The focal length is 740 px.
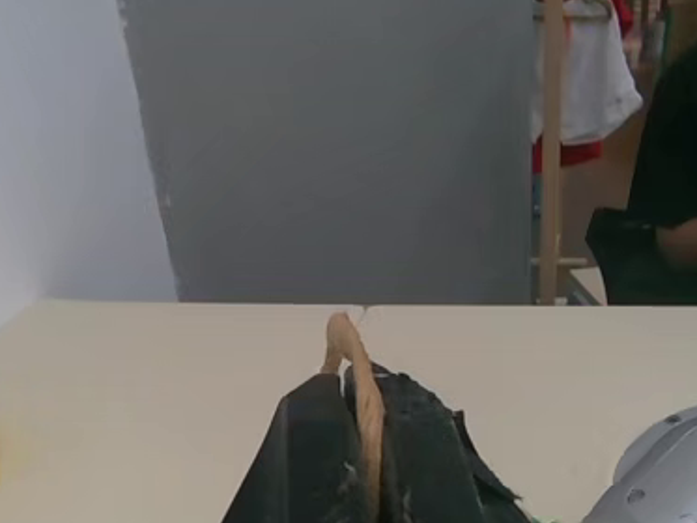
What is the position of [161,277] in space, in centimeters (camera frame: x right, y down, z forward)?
(-26.1, 2.3, 102.9)

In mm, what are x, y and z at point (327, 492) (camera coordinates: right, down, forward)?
(-2, 21, 64)

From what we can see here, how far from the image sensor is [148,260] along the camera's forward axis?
3.279ft

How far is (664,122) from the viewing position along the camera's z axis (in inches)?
39.71

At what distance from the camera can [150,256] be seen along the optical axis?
100.4 centimetres

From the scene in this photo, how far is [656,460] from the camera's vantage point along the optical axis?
19.4cm

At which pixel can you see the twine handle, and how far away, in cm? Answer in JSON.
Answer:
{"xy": [369, 411], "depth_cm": 7.7}

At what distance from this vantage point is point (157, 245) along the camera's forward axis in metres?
1.023

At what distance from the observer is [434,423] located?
7.6cm

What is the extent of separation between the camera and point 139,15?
0.945 metres

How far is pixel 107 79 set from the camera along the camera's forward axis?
36.22 inches
